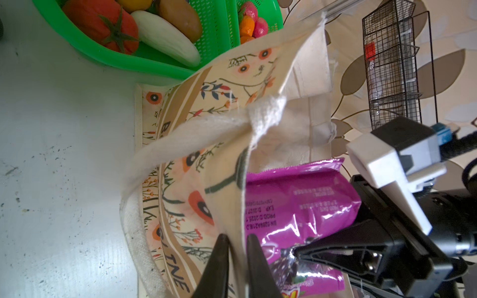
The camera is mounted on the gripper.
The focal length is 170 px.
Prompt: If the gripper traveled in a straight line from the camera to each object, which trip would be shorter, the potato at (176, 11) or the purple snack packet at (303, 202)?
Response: The purple snack packet

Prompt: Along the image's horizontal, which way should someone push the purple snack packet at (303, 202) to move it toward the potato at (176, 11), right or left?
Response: Left

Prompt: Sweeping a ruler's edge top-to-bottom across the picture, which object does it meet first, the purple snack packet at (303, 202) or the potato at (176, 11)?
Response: The potato

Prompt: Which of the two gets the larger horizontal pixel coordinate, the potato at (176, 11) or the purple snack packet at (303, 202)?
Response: The purple snack packet

